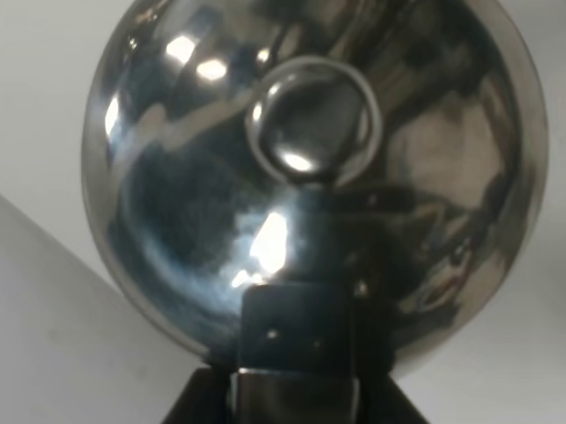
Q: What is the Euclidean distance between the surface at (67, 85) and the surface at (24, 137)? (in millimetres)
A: 58 millimetres
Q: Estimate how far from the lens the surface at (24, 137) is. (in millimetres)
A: 398 millimetres
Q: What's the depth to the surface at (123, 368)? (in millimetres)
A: 432 millimetres
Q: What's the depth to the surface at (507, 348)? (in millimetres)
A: 318 millimetres
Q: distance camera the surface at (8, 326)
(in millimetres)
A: 425 millimetres
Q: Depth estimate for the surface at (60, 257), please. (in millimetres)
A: 435 millimetres
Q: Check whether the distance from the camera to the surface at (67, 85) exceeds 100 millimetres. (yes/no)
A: Yes
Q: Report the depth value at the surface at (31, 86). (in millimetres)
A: 374 millimetres
